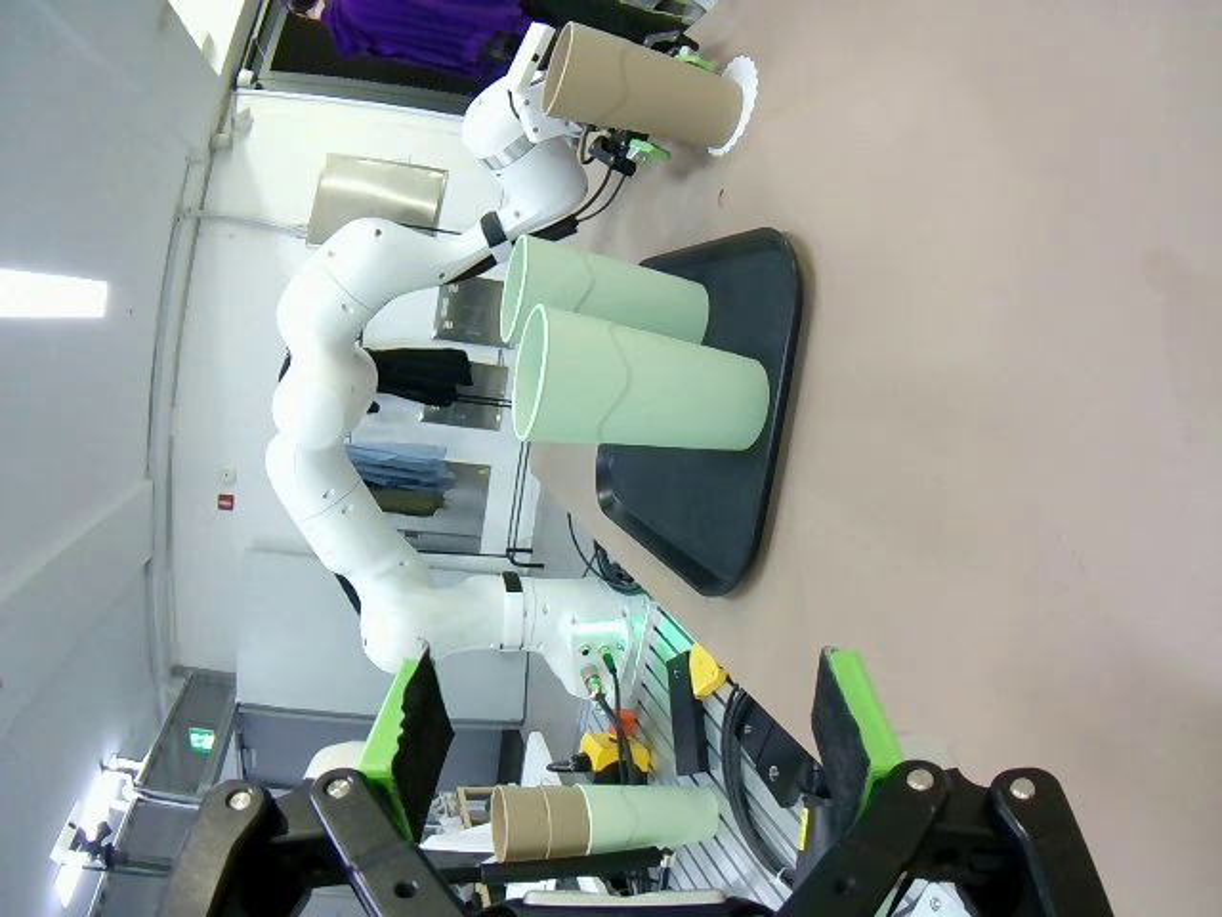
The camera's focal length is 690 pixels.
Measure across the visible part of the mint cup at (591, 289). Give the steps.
True size ≈ 16.6 cm
Opposite edges: (503, 289), (705, 289)
Size in pixels = 705 - 503 = 202 px
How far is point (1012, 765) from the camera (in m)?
0.239
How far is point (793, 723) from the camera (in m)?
0.389
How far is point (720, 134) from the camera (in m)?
0.535
